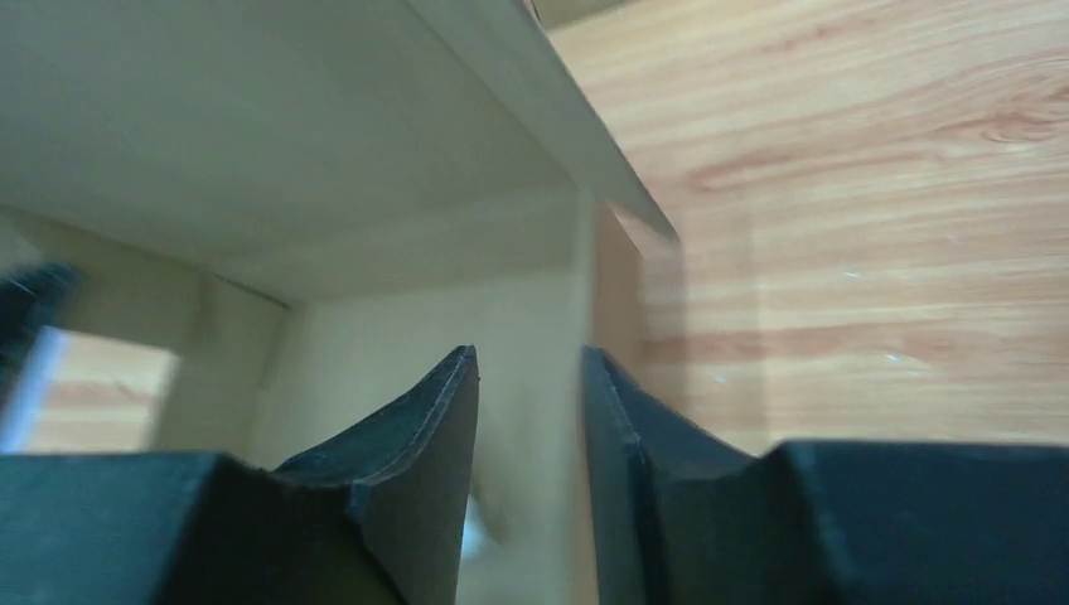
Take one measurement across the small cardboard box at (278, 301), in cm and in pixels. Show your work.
Real size ~ 27.6 cm
Opposite edges: (73, 301), (639, 301)
Apparent size = 639 - 73 = 566 px
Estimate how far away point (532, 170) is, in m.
0.204
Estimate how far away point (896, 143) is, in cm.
25.6
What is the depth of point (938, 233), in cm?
23.4
